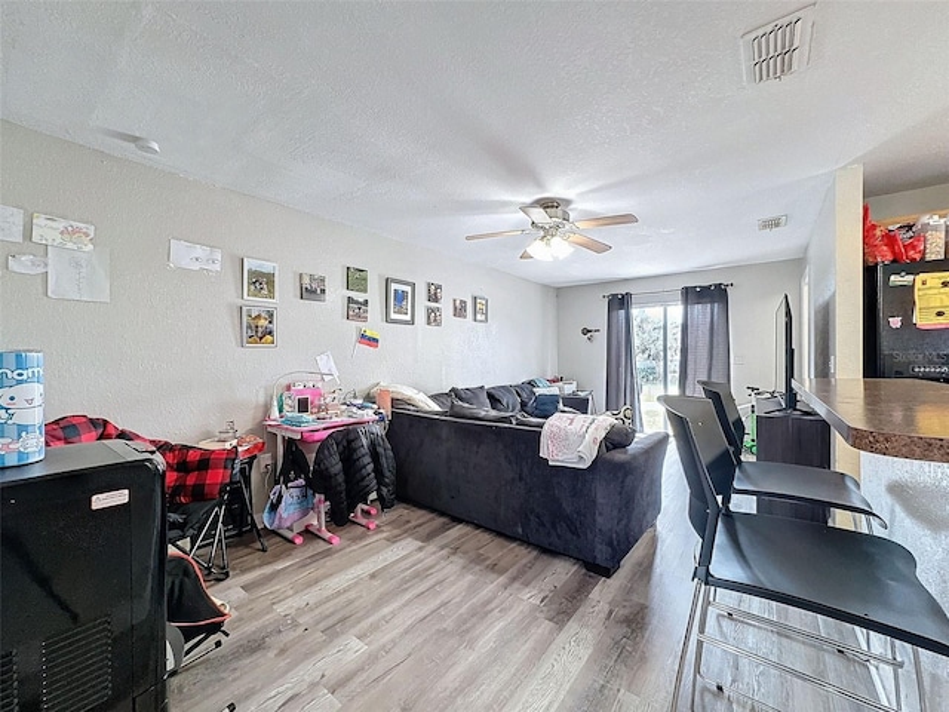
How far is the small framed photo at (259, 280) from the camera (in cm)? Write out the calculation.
Edges: (259, 259), (259, 301)
Real size: about 30.9 cm
Size in the image = 301 - 259 = 42 px
Focal length: about 410 px
Depth = focal length * real size / size in the image = 410 * 30.9 / 42 = 301.6 cm
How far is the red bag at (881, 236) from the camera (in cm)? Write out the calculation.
Edges: (865, 203), (872, 264)
Real size: about 37.4 cm
Size in the image = sqrt((872 - 865)^2 + (264 - 203)^2) = 61 px
Depth = focal length * real size / size in the image = 410 * 37.4 / 61 = 251.4 cm
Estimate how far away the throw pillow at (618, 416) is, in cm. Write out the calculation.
Edges: (604, 412), (633, 421)
Real size: about 21.9 cm
Size in the image = sqrt((633 - 604)^2 + (421 - 412)^2) = 30 px
Depth = focal length * real size / size in the image = 410 * 21.9 / 30 = 299.3 cm
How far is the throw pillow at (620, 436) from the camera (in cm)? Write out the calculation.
Edges: (604, 437), (635, 437)
Real size: about 18.2 cm
Size in the image = 635 - 604 = 31 px
Depth = focal length * real size / size in the image = 410 * 18.2 / 31 = 240.7 cm
